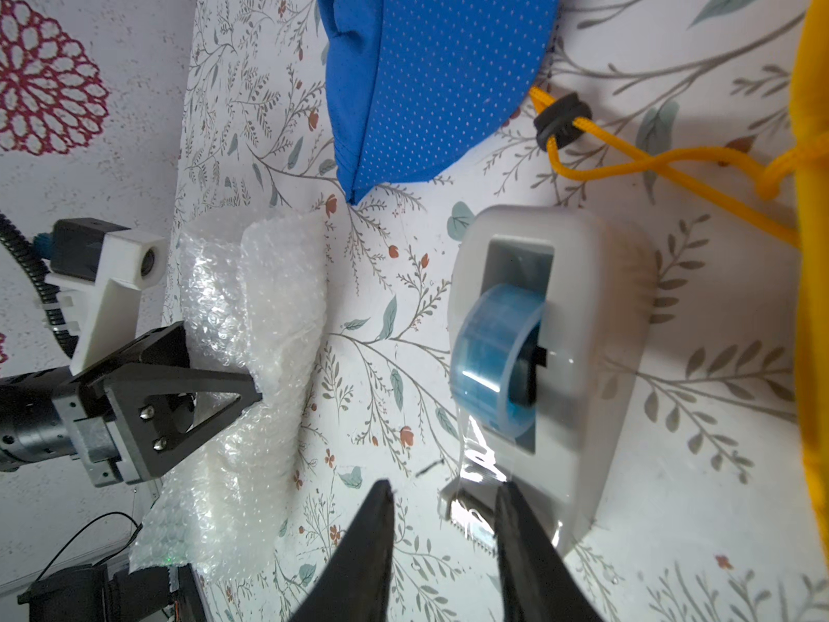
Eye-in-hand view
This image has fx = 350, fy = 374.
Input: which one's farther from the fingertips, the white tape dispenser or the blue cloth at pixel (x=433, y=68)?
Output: the blue cloth
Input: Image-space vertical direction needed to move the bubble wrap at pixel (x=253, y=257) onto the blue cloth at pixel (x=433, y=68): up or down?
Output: up
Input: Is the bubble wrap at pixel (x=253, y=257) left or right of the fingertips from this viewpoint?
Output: left
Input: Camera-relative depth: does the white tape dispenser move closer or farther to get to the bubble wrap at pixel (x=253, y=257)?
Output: farther
